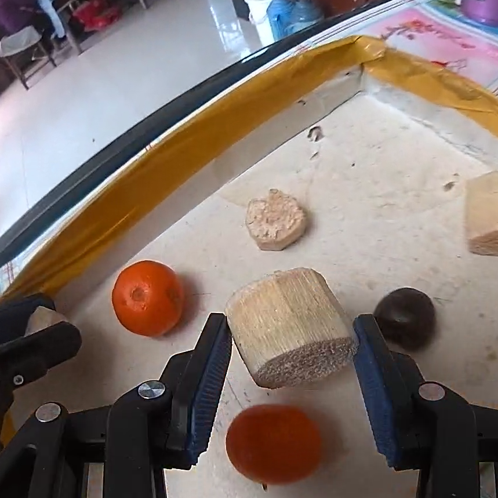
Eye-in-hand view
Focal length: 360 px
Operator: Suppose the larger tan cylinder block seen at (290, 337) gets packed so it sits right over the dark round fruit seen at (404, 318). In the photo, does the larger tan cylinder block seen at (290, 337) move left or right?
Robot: right
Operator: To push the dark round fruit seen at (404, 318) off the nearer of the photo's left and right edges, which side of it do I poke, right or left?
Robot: left
